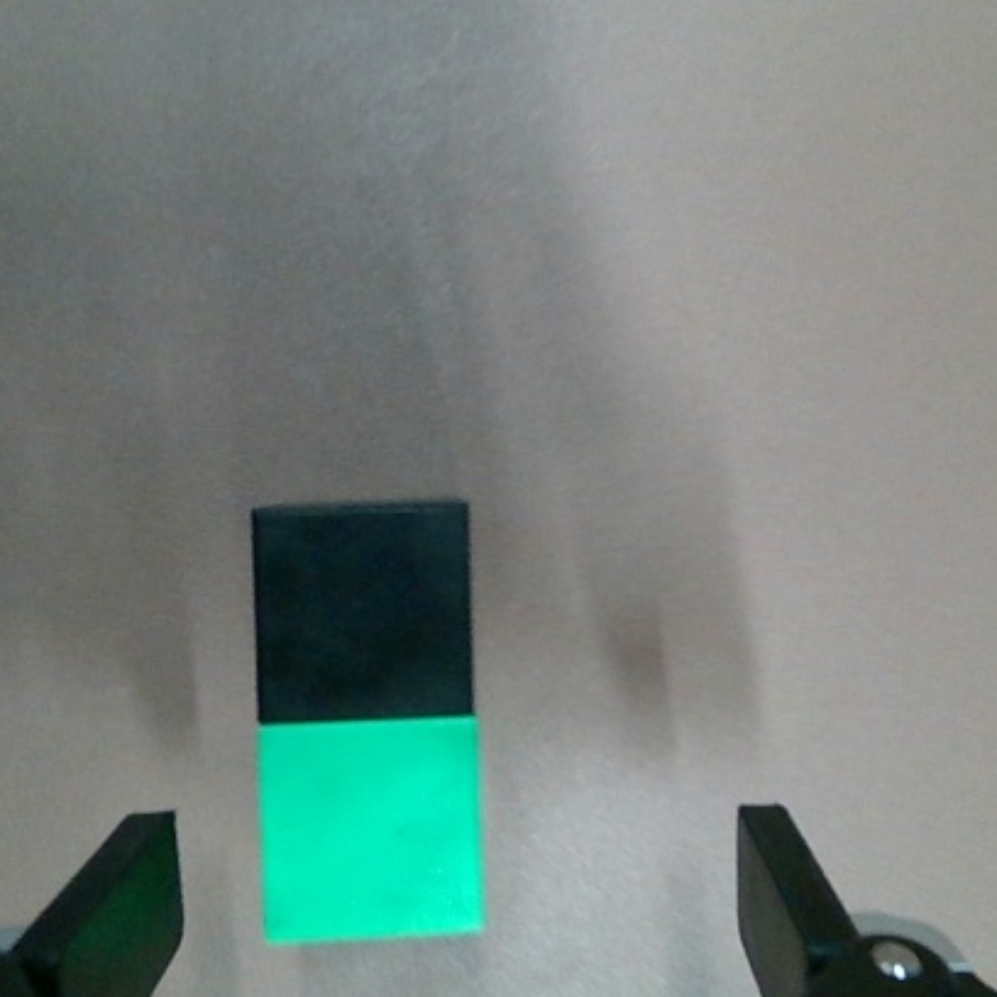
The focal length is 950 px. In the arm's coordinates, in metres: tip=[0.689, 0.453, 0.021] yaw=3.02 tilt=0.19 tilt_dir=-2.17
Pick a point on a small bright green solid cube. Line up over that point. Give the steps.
Small bright green solid cube: pixel (372, 844)
Going straight down, the gripper lands at: (459, 824)
Gap right in the picture ≈ -0.014 m
Gap up in the picture ≈ 0.003 m
Picture right, in the arm's axes = (cos(yaw), sin(yaw)) = (cos(3.02), sin(3.02)) = (-0.993, 0.121)
Picture up, in the arm's axes = (-sin(yaw), cos(yaw)) = (-0.121, -0.993)
Move = gap right × picture right + gap up × picture up = -0.014 × (-0.993, 0.121) + 0.003 × (-0.121, -0.993) = (0.014, -0.005) m
Target = tip + move = (0.689, 0.453) + (0.014, -0.005) = (0.703, 0.448) m
Length of the move = √(0.014² + (-0.005)²) = 0.015 m
Lined up before moving (within 0.02 m)? 0.015 < 0.02, so yes
